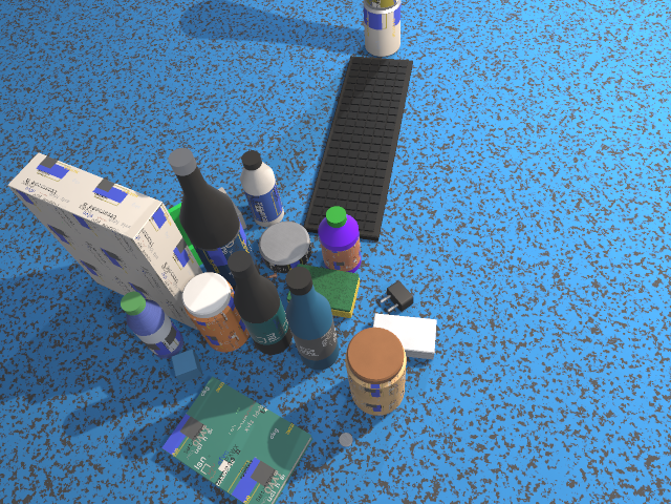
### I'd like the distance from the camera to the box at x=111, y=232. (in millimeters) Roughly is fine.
Looks like 699mm.

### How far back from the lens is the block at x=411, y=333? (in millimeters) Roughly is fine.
I'd say 845mm.

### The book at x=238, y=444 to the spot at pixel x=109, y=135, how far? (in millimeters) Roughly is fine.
About 690mm, straight-line.

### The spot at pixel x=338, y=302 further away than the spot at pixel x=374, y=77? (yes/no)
No

